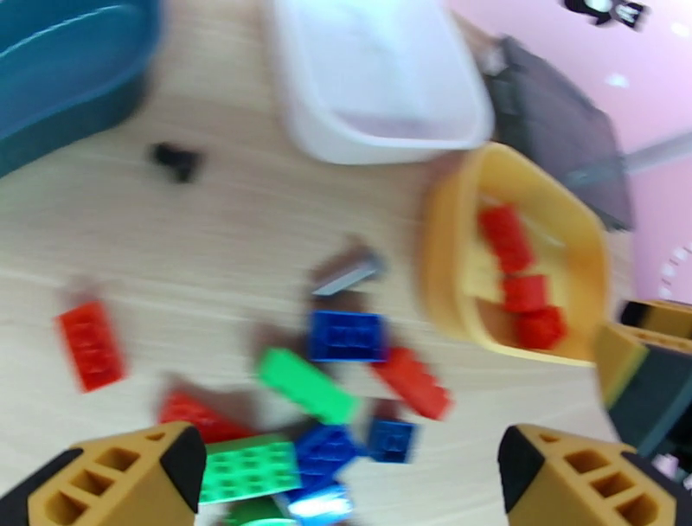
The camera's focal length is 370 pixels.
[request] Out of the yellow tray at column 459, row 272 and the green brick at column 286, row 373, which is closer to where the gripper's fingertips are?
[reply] the green brick
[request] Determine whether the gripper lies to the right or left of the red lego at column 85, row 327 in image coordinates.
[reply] right
